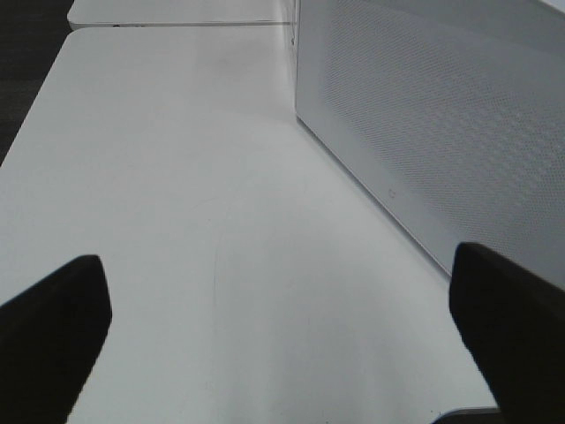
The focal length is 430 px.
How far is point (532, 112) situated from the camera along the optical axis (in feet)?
0.839

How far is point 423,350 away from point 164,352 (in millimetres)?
210

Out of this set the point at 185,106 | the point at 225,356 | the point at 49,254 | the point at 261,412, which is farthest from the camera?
the point at 185,106

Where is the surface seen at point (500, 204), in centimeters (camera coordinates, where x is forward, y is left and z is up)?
(30.4, -15.2, -0.8)

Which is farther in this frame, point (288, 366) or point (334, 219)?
point (334, 219)

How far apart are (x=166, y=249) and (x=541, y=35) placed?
34.2 cm

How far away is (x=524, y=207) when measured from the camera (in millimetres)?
286

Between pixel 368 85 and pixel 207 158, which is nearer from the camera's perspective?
pixel 368 85

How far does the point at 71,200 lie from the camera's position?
1.526 feet

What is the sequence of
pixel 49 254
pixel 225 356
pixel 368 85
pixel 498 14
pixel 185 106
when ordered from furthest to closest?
pixel 185 106 → pixel 49 254 → pixel 368 85 → pixel 225 356 → pixel 498 14

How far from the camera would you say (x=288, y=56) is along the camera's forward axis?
643 mm

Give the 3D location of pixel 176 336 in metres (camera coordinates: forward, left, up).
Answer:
(0.365, 0.087, -0.120)

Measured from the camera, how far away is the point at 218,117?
0.553 meters

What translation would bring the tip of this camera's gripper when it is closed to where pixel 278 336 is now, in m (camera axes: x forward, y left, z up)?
(0.244, 0.002, -0.088)

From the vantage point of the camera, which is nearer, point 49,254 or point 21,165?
point 49,254

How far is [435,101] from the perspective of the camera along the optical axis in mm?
322

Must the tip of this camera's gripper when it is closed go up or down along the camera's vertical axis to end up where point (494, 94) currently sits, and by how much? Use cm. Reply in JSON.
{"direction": "up", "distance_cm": 9.3}

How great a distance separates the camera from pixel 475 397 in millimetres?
333

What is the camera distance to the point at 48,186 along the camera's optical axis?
0.478m

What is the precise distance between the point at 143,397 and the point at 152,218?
174 mm

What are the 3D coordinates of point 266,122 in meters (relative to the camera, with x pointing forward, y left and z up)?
(0.547, 0.018, 0.089)

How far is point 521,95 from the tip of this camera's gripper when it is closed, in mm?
216

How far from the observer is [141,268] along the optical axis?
16.11 inches

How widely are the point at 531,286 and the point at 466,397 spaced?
289mm

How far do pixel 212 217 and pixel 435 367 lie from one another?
24.5cm

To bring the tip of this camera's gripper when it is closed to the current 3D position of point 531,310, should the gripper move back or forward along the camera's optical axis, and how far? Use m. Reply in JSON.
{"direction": "back", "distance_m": 0.032}

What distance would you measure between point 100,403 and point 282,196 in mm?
247
